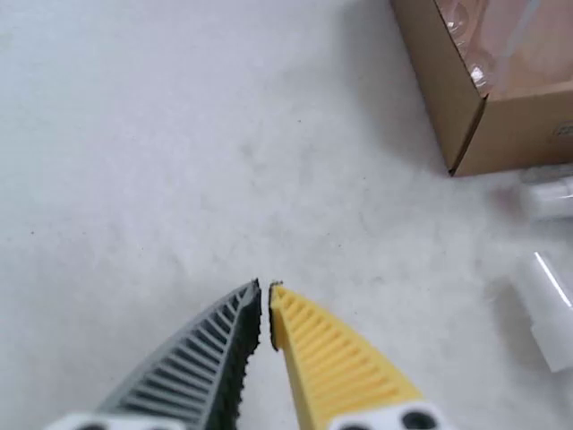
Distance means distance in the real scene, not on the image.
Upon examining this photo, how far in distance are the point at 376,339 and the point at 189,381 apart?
110 mm

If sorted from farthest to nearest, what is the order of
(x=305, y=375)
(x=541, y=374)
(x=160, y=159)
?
1. (x=160, y=159)
2. (x=541, y=374)
3. (x=305, y=375)

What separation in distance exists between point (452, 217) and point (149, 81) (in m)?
0.212

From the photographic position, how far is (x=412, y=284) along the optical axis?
18.6cm

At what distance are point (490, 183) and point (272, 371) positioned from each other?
0.141 m

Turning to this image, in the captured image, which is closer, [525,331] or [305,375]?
[305,375]

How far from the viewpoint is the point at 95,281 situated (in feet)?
0.677

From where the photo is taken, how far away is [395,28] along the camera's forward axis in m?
0.271

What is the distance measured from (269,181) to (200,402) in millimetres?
150

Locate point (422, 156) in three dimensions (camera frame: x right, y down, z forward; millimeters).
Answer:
(73, -33, 219)

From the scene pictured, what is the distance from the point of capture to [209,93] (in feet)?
0.861

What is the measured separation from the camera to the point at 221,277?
0.200 m

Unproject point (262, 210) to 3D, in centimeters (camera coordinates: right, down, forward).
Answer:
(-1.3, -0.4, 21.6)

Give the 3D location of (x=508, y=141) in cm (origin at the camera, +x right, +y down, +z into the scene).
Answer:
(10.2, -3.5, 18.8)

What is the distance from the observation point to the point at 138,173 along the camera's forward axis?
237 mm

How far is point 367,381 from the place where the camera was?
9.2cm

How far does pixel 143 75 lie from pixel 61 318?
168 millimetres

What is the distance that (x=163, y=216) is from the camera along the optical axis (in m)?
0.220

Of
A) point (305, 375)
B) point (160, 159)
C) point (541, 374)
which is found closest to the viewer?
point (305, 375)

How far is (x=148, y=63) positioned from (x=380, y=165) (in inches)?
7.15

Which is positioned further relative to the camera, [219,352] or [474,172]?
[474,172]

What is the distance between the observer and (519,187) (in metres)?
0.206

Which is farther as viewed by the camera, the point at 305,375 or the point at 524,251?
the point at 524,251
